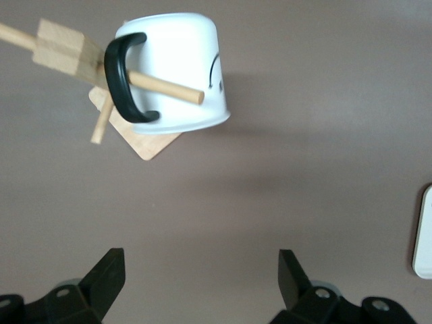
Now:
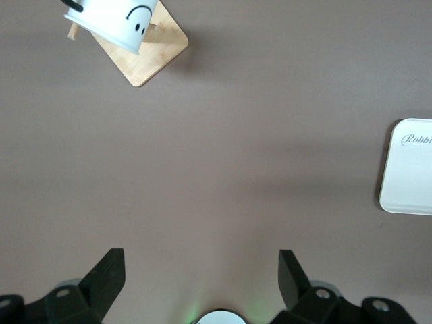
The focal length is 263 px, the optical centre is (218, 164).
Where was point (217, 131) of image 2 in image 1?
[242, 206]
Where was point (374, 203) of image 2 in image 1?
[407, 269]
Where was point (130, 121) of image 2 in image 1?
[138, 199]
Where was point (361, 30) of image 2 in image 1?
[390, 95]
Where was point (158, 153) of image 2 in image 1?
[173, 234]
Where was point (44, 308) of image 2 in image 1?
on the gripper
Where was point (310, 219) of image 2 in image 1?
[344, 292]
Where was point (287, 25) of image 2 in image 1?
[317, 89]
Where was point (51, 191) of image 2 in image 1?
[33, 289]
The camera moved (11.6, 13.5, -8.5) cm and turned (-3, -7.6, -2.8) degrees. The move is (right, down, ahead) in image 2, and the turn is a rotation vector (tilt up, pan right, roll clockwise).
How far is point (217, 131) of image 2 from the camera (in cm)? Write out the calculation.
Same point in image 1: (242, 206)
Lens distortion: small
Corrected for the turn = (242, 206) rotated by (3, 7.6, 2.8) degrees = (276, 195)
Disparity in y = 195 − 131 = 64 px
Pixels from centre = 195 − 164 = 31 px
Depth = (focal length × move down − pixels from centre × move ahead) ÷ disparity = (263 × 13.5 − 31 × (-8.5)) ÷ 64 = (3550.5 − (-263.5)) ÷ 64 = 3814 ÷ 64 = 59.6 cm
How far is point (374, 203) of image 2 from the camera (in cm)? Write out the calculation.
Same point in image 1: (407, 269)
Lens distortion: small
Corrected for the turn = (407, 269) rotated by (3, 7.6, 2.8) degrees = (455, 275)
Disparity in x = 455 − 374 = 81 px
Pixels from centre = 455 − 218 = 237 px
Depth = (focal length × move right − pixels from centre × move ahead) ÷ disparity = (263 × 11.6 − 237 × (-8.5)) ÷ 81 = (3050.8 − (-2014.5)) ÷ 81 = 5065.3 ÷ 81 = 62.5 cm
